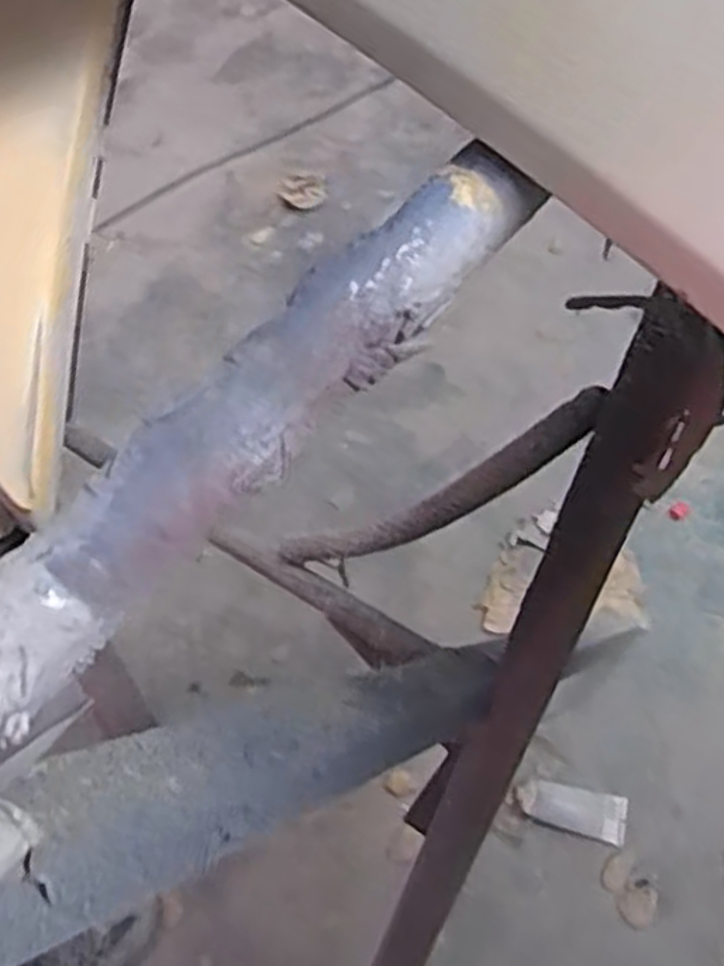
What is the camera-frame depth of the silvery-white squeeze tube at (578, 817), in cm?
104.1
